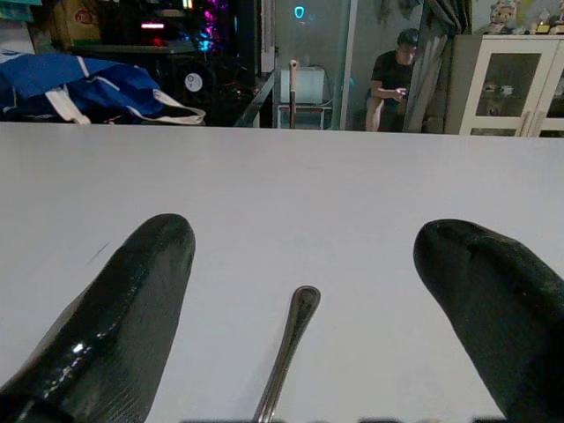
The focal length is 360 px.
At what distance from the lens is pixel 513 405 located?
0.071 metres

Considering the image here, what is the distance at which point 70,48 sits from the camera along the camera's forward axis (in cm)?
104.6

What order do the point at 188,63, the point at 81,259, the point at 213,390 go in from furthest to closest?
1. the point at 188,63
2. the point at 81,259
3. the point at 213,390

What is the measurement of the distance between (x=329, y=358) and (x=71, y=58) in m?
0.905

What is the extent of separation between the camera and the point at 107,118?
826 mm

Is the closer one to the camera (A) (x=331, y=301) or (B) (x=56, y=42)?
(A) (x=331, y=301)

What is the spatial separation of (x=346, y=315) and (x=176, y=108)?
0.749 m

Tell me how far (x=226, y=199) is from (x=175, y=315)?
33.4cm

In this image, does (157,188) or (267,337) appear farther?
(157,188)

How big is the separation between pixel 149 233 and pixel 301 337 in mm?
174

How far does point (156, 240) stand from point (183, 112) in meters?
0.825

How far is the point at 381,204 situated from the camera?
415 millimetres

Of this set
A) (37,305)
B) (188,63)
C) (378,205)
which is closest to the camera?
(37,305)

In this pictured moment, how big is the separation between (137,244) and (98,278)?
1.3cm

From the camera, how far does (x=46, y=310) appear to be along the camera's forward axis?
25.3 cm

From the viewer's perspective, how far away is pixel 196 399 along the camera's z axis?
0.196 meters

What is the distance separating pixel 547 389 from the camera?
0.063m

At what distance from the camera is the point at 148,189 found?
0.442 m

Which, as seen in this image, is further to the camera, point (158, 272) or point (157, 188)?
point (157, 188)

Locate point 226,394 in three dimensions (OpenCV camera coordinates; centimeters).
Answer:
(-3.1, 10.4, 19.9)

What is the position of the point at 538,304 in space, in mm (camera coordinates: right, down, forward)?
(46, 17, 64)

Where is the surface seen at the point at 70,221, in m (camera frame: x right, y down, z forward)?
(-0.221, 0.015, 0.369)

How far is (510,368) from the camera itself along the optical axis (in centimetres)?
7.1
